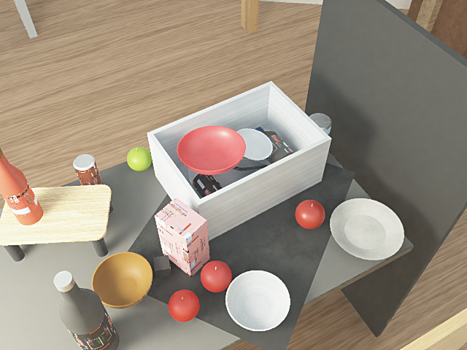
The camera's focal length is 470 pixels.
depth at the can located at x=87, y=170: 115.4 cm
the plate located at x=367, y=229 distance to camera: 119.4 cm
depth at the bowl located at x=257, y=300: 107.1 cm
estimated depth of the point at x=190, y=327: 103.5 cm
